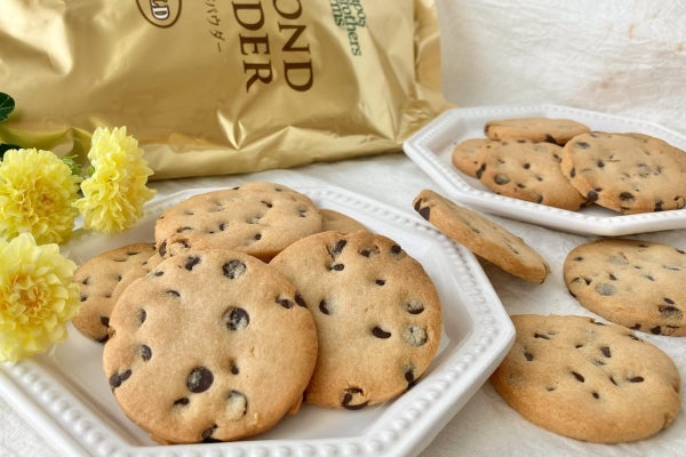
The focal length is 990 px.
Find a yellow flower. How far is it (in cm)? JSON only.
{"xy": [114, 182], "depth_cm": 36.8}
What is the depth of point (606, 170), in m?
0.431
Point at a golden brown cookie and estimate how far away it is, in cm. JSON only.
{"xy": [210, 347], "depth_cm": 29.5}
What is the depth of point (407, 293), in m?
0.325
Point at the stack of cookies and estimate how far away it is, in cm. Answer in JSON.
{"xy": [256, 315], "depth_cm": 30.3}
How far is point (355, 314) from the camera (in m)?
0.315
